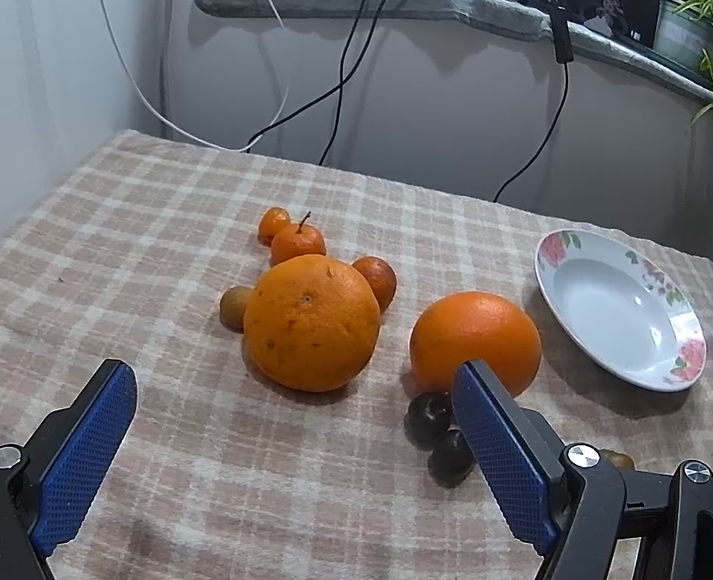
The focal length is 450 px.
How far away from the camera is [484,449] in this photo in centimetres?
9.6

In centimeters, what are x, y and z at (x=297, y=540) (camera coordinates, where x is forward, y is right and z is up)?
(17.7, -2.3, -11.3)

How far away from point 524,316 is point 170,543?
0.210 metres

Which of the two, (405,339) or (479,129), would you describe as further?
(479,129)

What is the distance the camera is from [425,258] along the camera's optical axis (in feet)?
1.154

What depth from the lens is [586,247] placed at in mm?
369

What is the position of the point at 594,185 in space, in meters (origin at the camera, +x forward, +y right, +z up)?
(0.585, 0.359, 0.142)

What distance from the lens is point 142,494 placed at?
0.566 feet

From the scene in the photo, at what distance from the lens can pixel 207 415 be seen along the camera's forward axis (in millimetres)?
213

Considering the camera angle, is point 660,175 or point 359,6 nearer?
point 359,6

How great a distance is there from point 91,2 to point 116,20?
5.4 centimetres

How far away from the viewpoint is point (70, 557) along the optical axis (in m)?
0.139

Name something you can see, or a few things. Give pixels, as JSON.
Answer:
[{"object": "small brown fruit", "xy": [235, 305]}]

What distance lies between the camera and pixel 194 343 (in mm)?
245

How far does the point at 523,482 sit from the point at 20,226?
0.361 meters

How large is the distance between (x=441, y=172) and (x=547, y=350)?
1.147 feet

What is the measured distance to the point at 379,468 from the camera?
0.214m
